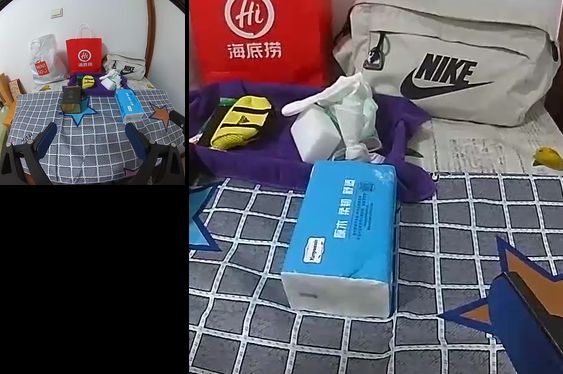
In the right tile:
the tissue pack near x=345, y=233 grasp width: 90 millimetres
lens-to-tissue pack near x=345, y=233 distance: 324 millimetres
